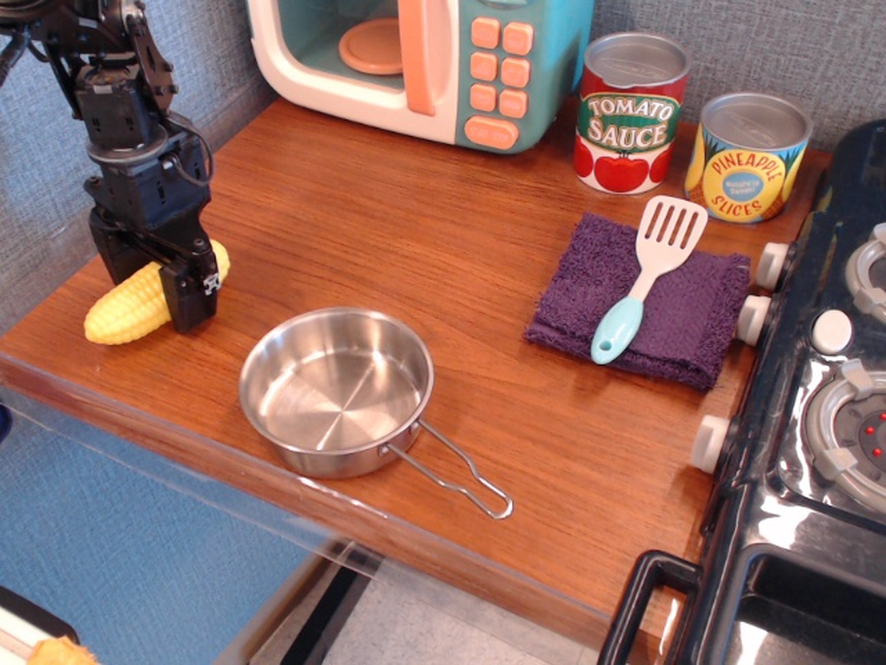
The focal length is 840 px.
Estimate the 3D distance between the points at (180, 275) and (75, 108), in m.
0.095
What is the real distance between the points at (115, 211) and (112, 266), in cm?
4.8
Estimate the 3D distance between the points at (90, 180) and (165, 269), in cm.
8.3
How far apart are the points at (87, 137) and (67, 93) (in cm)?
2.9
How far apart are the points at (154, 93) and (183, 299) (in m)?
0.109
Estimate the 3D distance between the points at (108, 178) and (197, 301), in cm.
8.1
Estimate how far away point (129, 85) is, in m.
0.400
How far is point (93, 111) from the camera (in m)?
0.407
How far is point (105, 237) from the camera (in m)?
0.480
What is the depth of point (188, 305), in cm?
46.2
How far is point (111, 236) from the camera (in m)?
0.480
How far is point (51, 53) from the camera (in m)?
0.387
